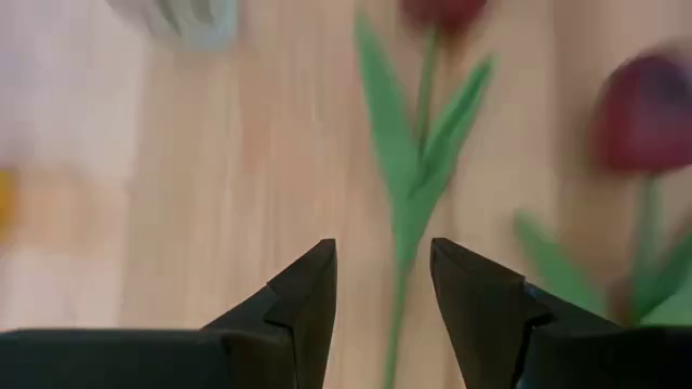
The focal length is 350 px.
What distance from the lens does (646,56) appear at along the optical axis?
13.5cm

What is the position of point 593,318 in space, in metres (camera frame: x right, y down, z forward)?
(0.042, 0.021, 0.060)

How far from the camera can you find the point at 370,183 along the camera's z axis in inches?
7.20

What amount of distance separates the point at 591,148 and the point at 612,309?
0.225ft

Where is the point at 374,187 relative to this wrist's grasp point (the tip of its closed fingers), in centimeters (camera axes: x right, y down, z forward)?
(0.3, -2.4, 7.3)

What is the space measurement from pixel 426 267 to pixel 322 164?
3.01 inches

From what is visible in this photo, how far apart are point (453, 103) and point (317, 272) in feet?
0.43

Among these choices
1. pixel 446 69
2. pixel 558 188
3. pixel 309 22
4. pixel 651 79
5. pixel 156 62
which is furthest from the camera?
pixel 156 62

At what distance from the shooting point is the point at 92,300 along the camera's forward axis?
0.22 m

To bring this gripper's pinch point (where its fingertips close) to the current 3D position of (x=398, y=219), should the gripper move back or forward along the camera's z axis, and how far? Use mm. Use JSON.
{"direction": "forward", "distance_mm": 61}

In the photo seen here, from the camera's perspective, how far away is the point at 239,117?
8.30 inches

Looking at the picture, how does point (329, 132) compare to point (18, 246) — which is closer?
point (329, 132)

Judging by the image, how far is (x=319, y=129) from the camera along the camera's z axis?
0.642ft

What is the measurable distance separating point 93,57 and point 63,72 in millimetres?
29

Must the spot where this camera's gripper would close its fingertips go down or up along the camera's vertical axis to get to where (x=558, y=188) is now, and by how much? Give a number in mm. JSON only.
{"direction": "up", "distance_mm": 23}

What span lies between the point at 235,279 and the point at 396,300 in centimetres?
9.0

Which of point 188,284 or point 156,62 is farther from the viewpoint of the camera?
point 156,62

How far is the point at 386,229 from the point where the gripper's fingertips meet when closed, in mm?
68

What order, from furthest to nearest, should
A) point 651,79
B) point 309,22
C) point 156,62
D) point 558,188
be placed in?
1. point 156,62
2. point 309,22
3. point 558,188
4. point 651,79

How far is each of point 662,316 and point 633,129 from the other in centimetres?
7.5

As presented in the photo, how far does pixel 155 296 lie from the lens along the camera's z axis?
206 mm

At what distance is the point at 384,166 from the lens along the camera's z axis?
179 mm

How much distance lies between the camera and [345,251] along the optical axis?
181mm

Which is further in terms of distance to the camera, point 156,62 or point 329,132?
point 156,62

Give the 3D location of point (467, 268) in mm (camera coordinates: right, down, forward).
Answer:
(27, 16, 81)

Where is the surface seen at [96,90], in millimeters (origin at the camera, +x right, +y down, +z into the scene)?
(-179, -76, 246)

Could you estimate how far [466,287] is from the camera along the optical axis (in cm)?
7.9
